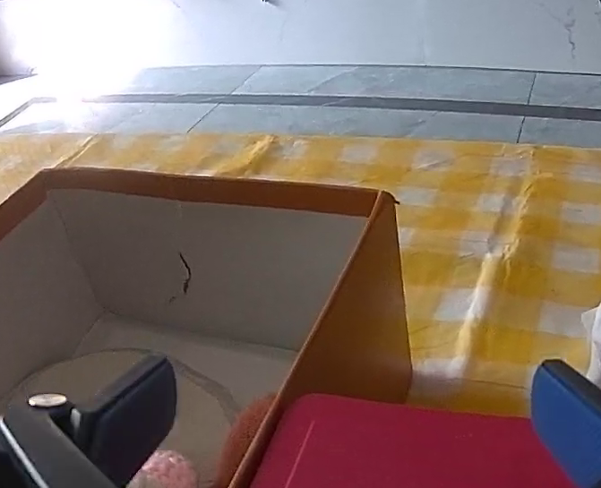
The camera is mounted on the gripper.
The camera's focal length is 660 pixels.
Compared to point 352,168, how much farther from the lens is point 294,66? Approximately 1.30 m
Compared to point 158,200, how much farther from the lens is point 123,124? Approximately 1.38 m
Compared to point 505,229, how much farther from the lens is point 440,69? Approximately 1.23 m
